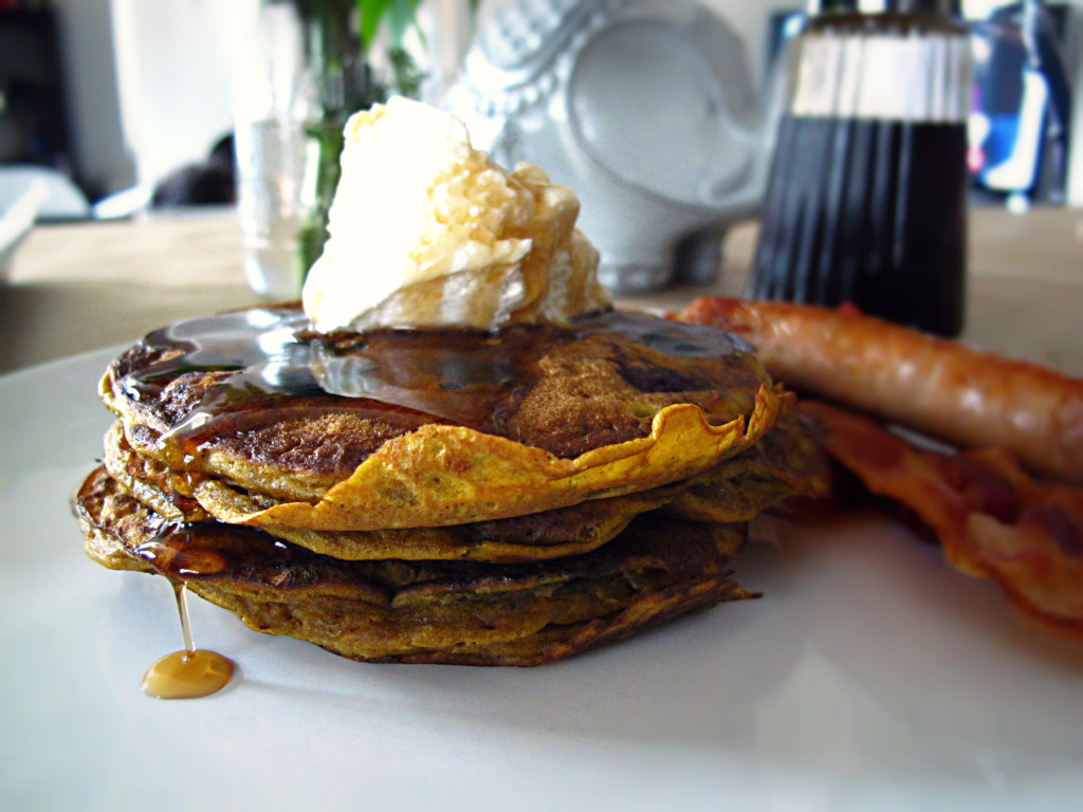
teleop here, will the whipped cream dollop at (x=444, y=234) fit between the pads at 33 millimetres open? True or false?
False.
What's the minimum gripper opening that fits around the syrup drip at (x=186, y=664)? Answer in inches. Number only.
0.5
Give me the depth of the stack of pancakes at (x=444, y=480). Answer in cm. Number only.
19.0
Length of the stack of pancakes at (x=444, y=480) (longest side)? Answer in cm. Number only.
11.4
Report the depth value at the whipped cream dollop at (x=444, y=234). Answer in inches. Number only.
9.0
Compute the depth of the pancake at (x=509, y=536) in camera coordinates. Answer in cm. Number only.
20.0
